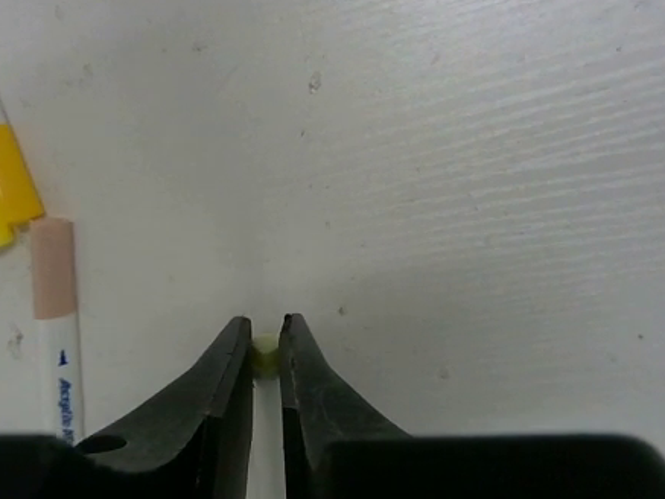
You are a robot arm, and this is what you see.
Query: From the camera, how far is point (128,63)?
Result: 16.9 cm
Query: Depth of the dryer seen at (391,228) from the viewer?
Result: I don't see any dryer in this image.
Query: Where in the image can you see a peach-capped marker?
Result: (57,323)
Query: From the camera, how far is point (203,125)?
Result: 16.9 cm
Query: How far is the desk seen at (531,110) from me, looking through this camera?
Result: 15.8 cm
